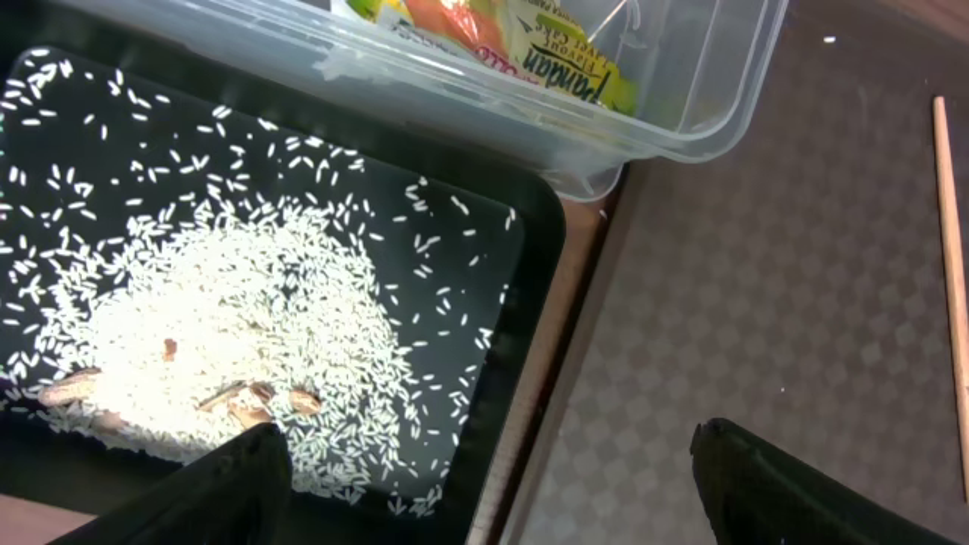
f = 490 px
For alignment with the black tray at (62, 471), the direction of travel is left.
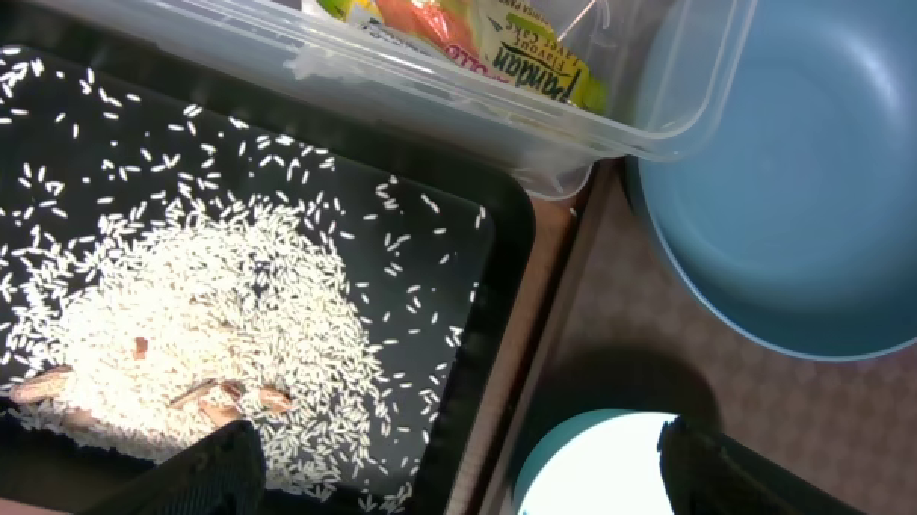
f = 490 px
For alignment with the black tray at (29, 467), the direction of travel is left.
